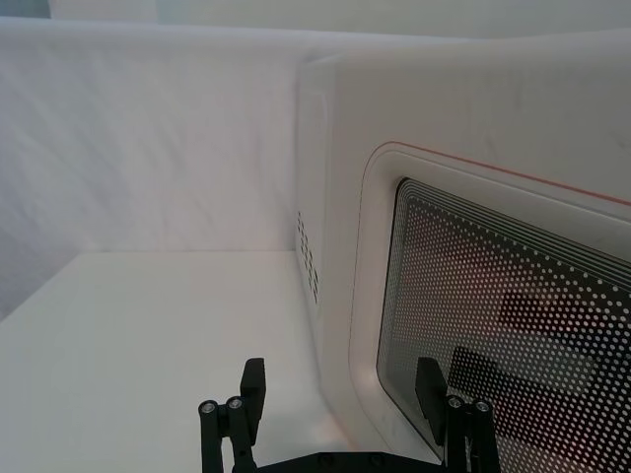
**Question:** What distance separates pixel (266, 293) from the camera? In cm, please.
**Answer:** 47.3

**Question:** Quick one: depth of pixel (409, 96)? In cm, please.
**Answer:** 16.4

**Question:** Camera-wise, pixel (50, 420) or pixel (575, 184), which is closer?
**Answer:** pixel (575, 184)

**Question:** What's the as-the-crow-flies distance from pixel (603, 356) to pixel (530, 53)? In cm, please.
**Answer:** 9.0

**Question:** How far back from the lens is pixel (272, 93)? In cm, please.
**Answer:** 48.7

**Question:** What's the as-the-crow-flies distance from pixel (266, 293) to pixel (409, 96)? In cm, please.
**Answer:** 35.0

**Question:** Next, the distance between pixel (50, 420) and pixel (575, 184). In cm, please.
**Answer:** 36.5

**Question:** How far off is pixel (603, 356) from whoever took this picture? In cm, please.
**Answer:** 11.3

